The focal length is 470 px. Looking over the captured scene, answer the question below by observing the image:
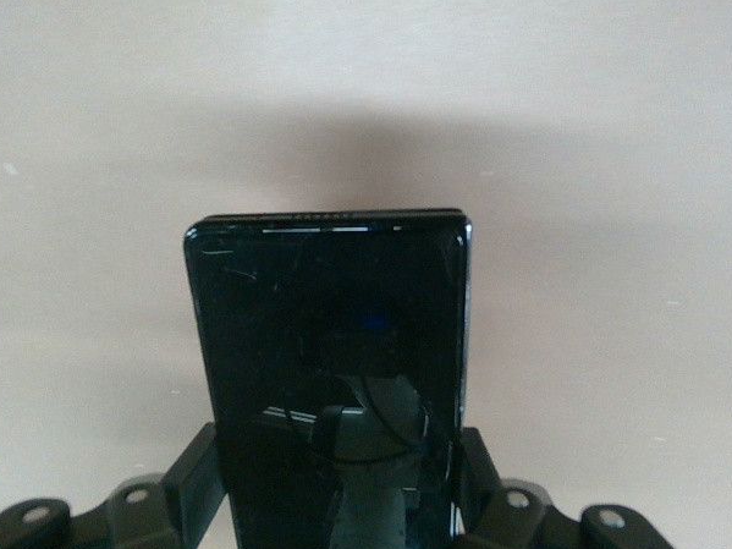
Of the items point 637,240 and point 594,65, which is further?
point 637,240

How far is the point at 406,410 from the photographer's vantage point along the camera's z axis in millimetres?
128

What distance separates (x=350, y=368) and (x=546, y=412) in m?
0.178

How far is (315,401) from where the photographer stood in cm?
12.9

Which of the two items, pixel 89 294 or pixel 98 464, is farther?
pixel 98 464

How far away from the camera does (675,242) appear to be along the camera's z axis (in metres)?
0.222

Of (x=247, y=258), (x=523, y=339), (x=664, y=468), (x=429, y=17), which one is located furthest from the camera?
(x=664, y=468)

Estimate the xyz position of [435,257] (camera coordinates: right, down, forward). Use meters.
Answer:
(0.017, -0.004, 0.114)

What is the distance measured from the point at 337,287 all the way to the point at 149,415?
0.210 metres

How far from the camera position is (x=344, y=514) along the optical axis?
0.459 feet

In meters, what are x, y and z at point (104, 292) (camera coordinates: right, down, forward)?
(-0.135, 0.009, 0.246)

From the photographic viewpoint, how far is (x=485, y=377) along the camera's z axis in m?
0.253

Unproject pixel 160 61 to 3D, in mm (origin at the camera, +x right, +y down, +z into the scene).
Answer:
(-89, -92, 204)

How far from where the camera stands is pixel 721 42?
19.1 centimetres

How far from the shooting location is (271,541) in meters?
0.147

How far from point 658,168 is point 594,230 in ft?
0.126

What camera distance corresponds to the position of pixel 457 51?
197 millimetres

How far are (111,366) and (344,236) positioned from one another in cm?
21.0

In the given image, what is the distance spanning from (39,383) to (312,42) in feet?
0.780

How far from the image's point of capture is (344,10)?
19.4cm

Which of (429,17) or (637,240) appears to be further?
(637,240)

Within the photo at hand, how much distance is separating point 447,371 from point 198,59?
0.170 meters

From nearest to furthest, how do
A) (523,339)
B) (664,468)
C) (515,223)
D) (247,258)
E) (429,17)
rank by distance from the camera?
1. (247,258)
2. (429,17)
3. (515,223)
4. (523,339)
5. (664,468)
